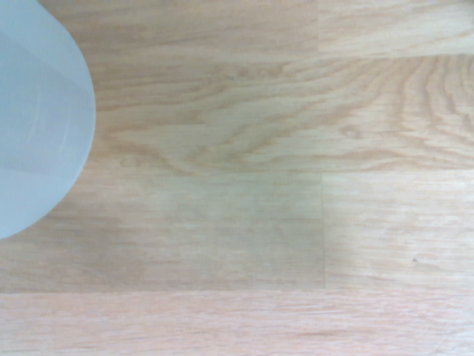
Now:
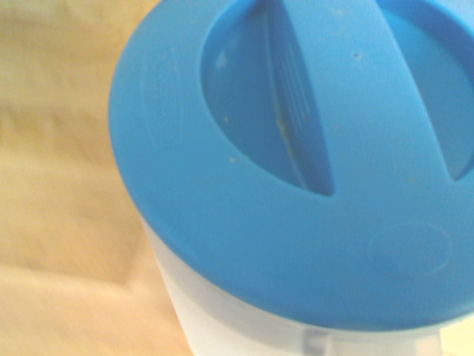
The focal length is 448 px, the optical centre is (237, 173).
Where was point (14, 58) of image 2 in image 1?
out of view
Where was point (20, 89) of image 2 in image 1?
out of view
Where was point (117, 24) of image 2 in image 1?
out of view
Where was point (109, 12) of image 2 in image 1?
out of view
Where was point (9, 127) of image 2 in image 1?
out of view
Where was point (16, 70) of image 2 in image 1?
out of view
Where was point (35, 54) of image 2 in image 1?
out of view
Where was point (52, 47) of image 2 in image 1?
out of view
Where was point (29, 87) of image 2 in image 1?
out of view
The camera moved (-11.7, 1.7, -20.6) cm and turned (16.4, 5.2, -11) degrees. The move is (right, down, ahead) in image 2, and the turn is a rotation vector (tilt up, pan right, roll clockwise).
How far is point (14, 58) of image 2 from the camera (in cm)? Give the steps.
Same point in image 1: out of view, so can't triangulate
Depth ≈ 39.4 cm
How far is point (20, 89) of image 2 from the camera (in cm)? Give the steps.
Same point in image 1: out of view, so can't triangulate
Depth ≈ 38.5 cm
